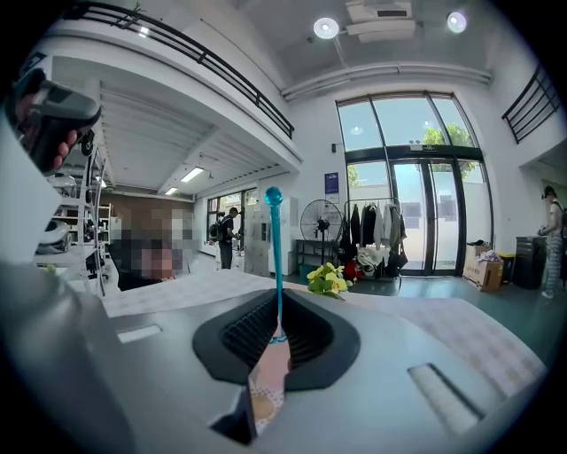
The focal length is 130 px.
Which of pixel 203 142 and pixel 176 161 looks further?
pixel 176 161

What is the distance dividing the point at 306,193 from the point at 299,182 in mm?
348

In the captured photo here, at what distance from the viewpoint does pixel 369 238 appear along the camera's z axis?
6.718 ft

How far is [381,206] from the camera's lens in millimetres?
2258

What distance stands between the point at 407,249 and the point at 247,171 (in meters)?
4.367

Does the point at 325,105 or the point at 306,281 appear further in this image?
the point at 325,105

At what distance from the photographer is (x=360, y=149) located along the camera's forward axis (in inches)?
99.34

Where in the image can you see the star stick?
[277, 256]

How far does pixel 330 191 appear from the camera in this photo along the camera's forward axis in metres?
2.666

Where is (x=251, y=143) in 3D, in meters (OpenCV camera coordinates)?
(-0.542, -1.327, 1.944)

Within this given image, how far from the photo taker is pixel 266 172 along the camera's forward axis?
11.545 ft

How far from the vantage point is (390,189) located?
2260mm

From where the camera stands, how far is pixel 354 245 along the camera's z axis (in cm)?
226.1

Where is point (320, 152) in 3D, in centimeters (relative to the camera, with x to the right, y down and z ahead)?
(82.7, -167.0, 279.6)

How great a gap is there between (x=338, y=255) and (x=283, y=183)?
6.972 feet

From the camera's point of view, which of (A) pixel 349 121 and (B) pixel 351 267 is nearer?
(B) pixel 351 267

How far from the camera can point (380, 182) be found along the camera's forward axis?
237.0 cm

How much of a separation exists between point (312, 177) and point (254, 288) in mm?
2819
